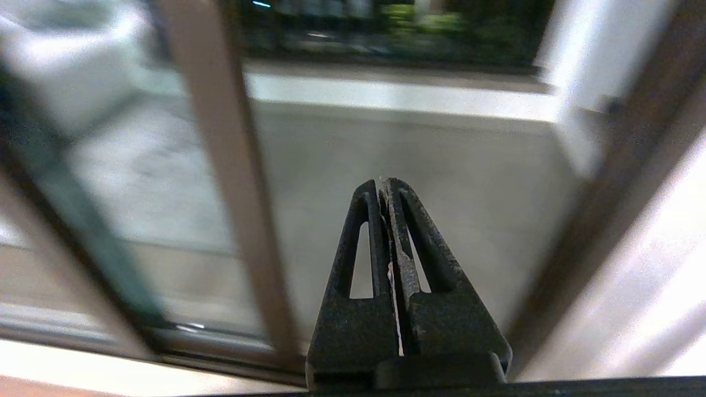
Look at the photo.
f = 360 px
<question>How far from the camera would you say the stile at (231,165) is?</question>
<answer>approximately 578 mm</answer>
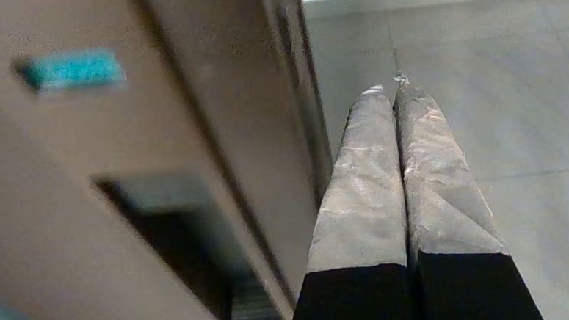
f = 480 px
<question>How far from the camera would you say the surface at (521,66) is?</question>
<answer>approximately 1531 mm</answer>
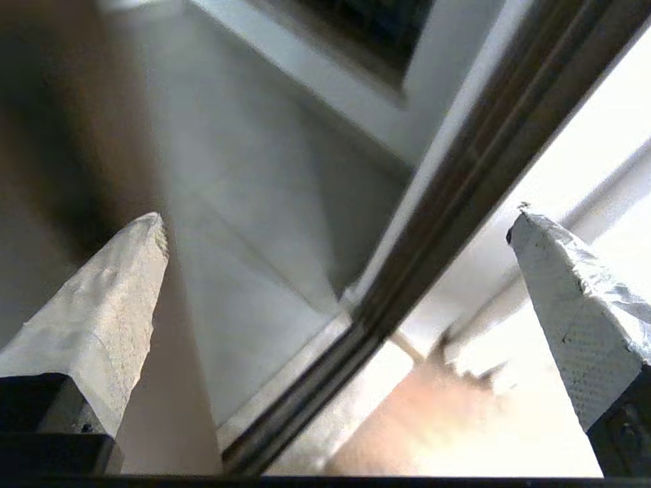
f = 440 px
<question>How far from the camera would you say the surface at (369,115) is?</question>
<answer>approximately 1519 mm</answer>
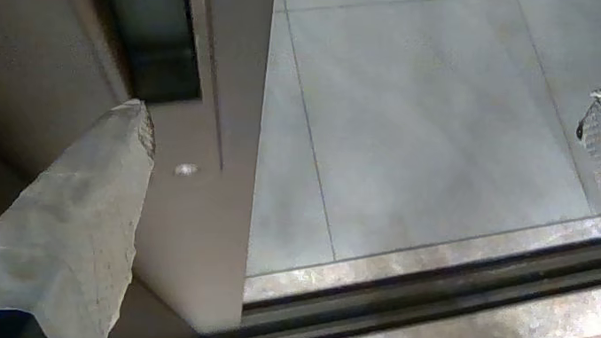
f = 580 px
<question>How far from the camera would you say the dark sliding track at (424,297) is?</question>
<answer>approximately 1178 mm</answer>
